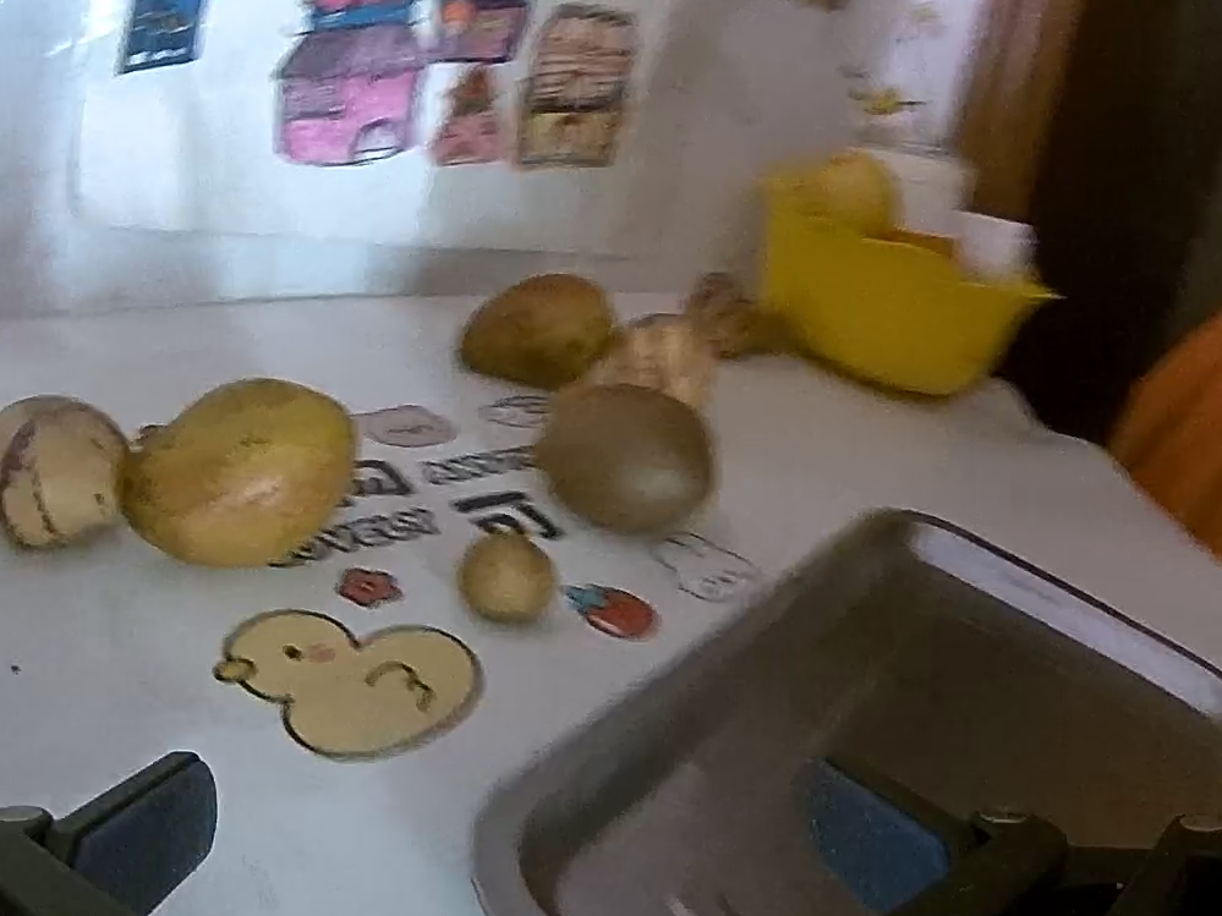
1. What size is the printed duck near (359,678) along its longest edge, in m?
approximately 0.071 metres
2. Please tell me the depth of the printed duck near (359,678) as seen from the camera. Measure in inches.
approximately 9.6 inches
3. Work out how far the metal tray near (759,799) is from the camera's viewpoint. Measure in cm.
approximately 23.7 centimetres
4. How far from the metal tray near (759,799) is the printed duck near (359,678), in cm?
approximately 11.4 centimetres
